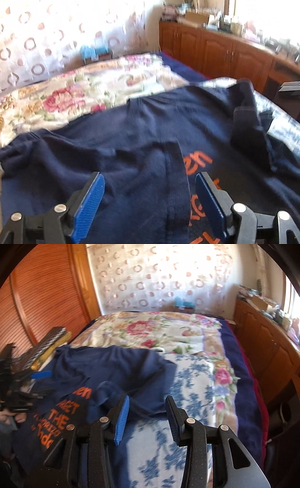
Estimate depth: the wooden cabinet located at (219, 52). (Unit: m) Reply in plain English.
About 1.334 m from the camera.
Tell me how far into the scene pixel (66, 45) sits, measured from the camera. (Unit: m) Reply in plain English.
1.506 m.
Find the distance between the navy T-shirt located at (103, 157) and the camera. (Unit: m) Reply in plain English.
0.190 m.
